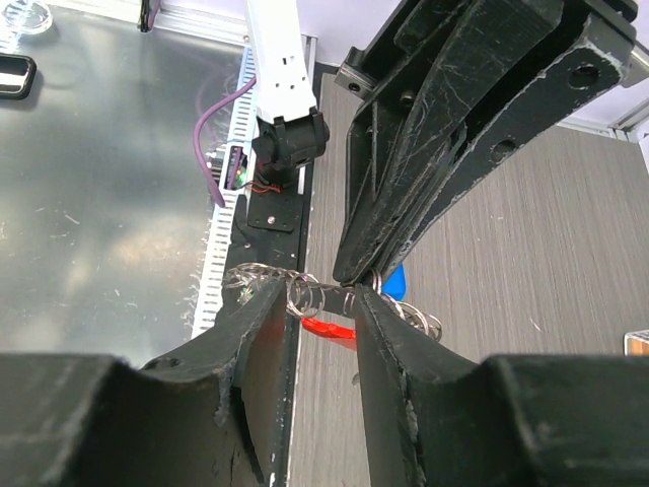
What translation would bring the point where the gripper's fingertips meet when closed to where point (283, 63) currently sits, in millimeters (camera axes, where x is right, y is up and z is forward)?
(-45, 220, 295)

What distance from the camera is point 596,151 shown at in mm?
801

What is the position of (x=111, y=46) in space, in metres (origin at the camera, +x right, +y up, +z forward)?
(-0.354, 0.324, 0.646)

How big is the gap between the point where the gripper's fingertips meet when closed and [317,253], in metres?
0.438

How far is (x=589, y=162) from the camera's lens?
2.572ft

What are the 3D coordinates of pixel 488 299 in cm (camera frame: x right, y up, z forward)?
(25.4, -8.9, 61.8)

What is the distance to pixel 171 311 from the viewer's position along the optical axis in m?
0.511

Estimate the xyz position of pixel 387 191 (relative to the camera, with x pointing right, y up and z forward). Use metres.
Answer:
(0.023, 0.020, 0.150)

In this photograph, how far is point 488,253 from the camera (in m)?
0.652

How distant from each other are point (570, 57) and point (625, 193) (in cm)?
83.8

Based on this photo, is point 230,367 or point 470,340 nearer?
point 230,367

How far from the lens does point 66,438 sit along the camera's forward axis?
3.0cm

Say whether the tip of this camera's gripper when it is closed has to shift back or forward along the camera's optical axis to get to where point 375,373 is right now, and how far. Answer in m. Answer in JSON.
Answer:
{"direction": "back", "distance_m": 0.062}

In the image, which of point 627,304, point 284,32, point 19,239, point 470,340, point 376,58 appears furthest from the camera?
point 627,304

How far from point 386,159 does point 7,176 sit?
1.923 feet

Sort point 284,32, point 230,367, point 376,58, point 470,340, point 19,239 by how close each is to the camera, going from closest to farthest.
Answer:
point 230,367, point 376,58, point 284,32, point 19,239, point 470,340

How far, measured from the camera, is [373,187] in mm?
164

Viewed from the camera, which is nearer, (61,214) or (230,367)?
(230,367)

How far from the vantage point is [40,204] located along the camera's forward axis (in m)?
0.526

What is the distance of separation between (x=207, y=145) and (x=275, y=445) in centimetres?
43.7

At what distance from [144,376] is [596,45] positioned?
0.139 m

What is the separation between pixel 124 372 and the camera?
0.037m

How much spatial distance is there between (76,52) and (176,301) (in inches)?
17.58

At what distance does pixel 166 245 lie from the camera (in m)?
0.542

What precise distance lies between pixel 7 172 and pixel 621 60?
2.188 ft

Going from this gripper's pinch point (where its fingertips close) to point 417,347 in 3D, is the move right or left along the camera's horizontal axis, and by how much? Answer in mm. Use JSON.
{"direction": "right", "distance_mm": 22}

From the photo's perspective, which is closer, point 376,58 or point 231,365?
point 231,365
